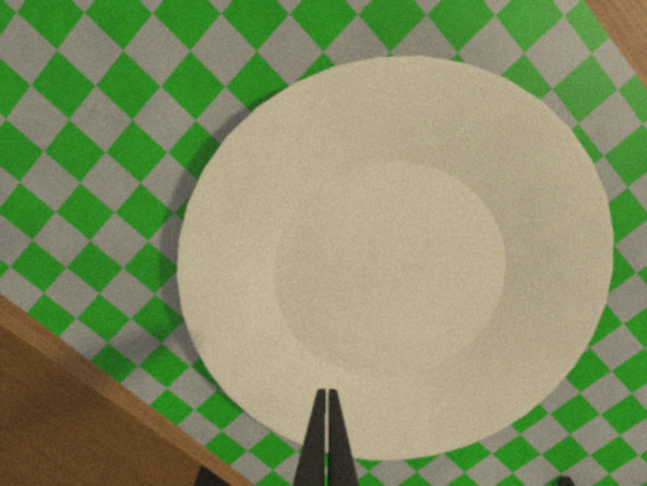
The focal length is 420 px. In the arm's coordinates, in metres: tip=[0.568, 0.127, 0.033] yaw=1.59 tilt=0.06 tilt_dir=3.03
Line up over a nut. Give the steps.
Nut: at (565, 481)
Going straight down, the gripper lands at: (326, 286)
Offset right in the image ~ 0.159 m
Offset up in the image ~ -0.139 m
Image right, in the arm's axes = (cos(yaw), sin(yaw)) = (cos(1.59), sin(1.59)) = (-0.019, 1.000)
Image up, in the arm's axes = (-sin(yaw), cos(yaw)) = (-1.000, -0.019)
Move = offset right * image right + offset up * image up = 0.159 * (-0.019, 1.000) + (-0.139) * (-1.000, -0.019) = (0.136, 0.162) m
Goal = tip + move = (0.568, 0.127) + (0.136, 0.162) = (0.704, 0.289) m
Length of the move = sqrt(0.136**2 + 0.162**2) = 0.212 m
Already lined up (within 0.02 m)? 0.212 >= 0.02, so no
